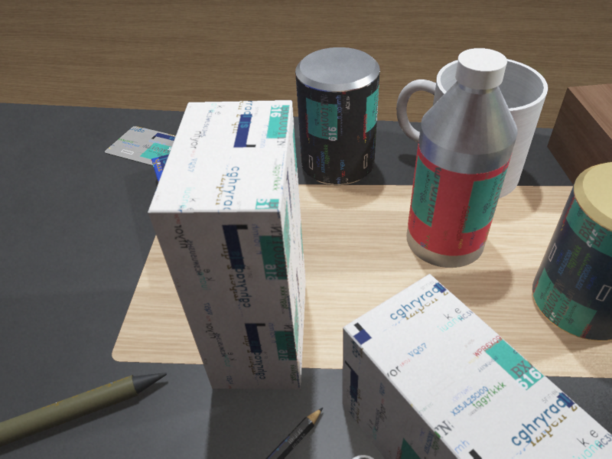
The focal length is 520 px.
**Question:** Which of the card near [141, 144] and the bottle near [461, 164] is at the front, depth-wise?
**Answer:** The bottle

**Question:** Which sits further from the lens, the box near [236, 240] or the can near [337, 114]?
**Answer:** The can

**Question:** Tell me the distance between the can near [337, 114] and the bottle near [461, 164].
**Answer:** Around 13.3 centimeters

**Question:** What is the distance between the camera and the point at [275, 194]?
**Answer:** Around 24.2 centimeters

